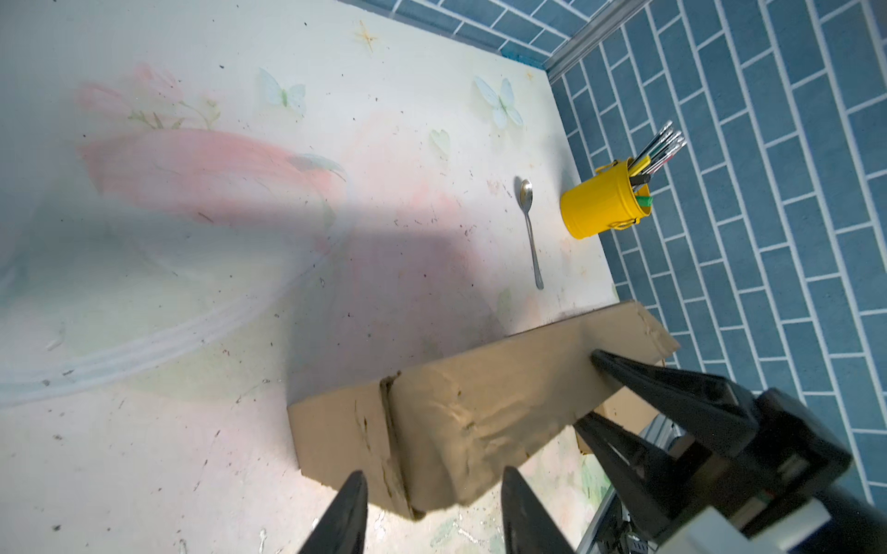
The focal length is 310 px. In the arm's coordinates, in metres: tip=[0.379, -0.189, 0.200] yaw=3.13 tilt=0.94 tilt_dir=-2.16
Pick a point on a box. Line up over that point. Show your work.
Box: at (432, 430)
Where the gripper would land: (277, 433)
Offset right in the picture ≈ 0.012 m
Offset up in the picture ≈ 0.012 m
Picture right, in the arm's axes = (cos(yaw), sin(yaw)) = (cos(3.13), sin(3.13)) = (-1.000, 0.012)
Picture up, in the arm's axes = (-sin(yaw), cos(yaw)) = (-0.012, -1.000)
Move = offset right * picture right + offset up * picture up = 0.012 * (-1.000, 0.012) + 0.012 * (-0.012, -1.000) = (-0.012, -0.012) m
New position = tip + move = (0.379, -0.189) + (-0.012, -0.012) = (0.367, -0.201) m
Length of the move = sqrt((-0.012)^2 + (-0.012)^2) = 0.017 m
Lined up already (within 0.02 m)? 0.017 < 0.02, so yes
